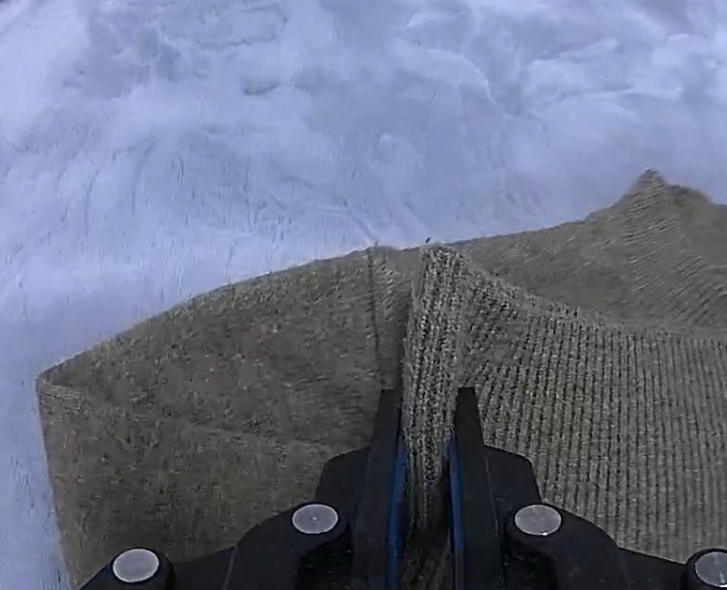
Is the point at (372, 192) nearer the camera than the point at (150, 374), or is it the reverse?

point at (150, 374)

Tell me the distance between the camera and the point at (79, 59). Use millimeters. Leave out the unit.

169

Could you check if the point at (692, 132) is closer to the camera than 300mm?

Yep.

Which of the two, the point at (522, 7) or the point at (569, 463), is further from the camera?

point at (522, 7)

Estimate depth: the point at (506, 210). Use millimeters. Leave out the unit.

160

